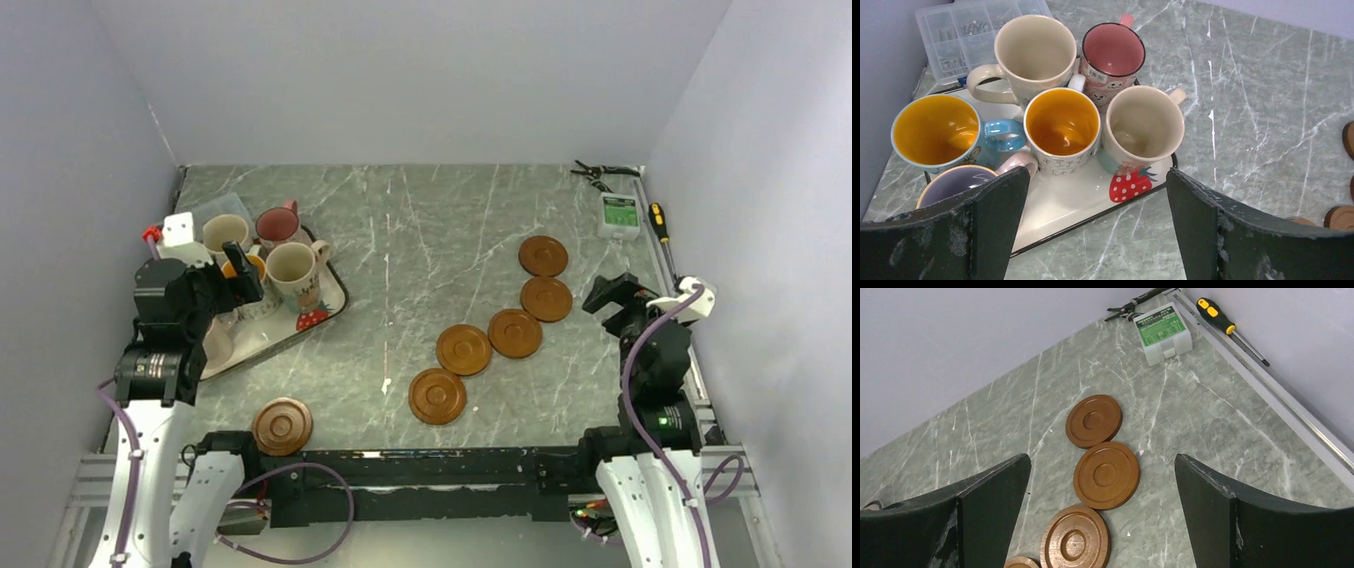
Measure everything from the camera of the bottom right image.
distance camera the yellow-handled screwdriver @ column 1224, row 323
(A) 0.143 m
(B) 0.461 m
(C) 0.257 m
Answer: (B) 0.461 m
Distance of the green label @ column 1164, row 331 from the gripper fingertips?
(A) 0.793 m
(B) 0.376 m
(C) 0.178 m
(D) 1.672 m
Answer: (B) 0.376 m
Does reaching the yellow-handled screwdriver @ column 1224, row 323 mean moving the hand left or right?
(A) left
(B) right
Answer: (B) right
